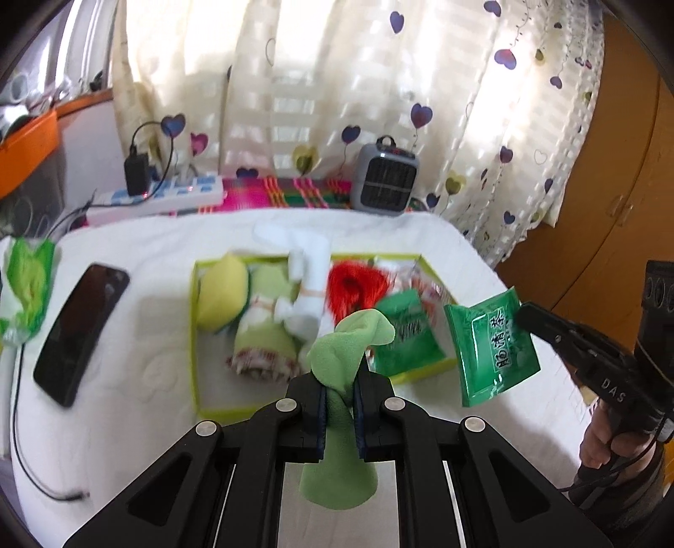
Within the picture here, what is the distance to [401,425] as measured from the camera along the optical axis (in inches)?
2.71

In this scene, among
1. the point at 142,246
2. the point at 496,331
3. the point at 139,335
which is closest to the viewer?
the point at 496,331

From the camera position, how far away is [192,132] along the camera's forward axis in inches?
14.34

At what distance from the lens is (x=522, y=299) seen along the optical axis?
0.91 metres

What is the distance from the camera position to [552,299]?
2.563 feet

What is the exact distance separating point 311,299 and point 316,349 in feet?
0.35

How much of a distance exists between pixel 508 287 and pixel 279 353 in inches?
44.00

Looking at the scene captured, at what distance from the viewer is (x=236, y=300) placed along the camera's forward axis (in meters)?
0.20

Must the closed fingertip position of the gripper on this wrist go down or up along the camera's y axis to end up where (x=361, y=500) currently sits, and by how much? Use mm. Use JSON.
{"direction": "down", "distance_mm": 62}

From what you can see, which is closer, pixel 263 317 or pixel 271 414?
pixel 271 414

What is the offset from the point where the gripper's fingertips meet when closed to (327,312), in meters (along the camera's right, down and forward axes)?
(-0.007, -0.010, 0.098)

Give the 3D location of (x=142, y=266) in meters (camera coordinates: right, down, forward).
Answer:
(-0.229, -0.022, 0.244)

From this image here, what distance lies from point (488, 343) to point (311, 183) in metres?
0.47

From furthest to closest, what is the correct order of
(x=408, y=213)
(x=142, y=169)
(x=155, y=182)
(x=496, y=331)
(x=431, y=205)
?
(x=431, y=205), (x=408, y=213), (x=155, y=182), (x=142, y=169), (x=496, y=331)

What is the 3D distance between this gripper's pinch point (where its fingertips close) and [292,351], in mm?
66

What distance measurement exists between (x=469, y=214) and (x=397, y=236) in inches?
22.53

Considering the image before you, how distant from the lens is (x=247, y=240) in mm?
322

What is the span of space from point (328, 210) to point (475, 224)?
28.50 inches

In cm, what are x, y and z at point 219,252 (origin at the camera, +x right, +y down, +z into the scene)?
(-14.2, -4.0, 29.3)

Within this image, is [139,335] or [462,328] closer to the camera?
[462,328]

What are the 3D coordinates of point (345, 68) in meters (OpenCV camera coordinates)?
(0.017, -0.401, 0.357)

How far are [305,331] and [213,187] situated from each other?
1.066 ft

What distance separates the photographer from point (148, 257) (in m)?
0.26

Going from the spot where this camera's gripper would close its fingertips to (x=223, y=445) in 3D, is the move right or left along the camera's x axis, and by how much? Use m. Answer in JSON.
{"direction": "left", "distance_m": 0.034}

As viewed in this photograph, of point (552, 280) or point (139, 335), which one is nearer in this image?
point (139, 335)

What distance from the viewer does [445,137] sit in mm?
500

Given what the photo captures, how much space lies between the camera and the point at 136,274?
232 mm
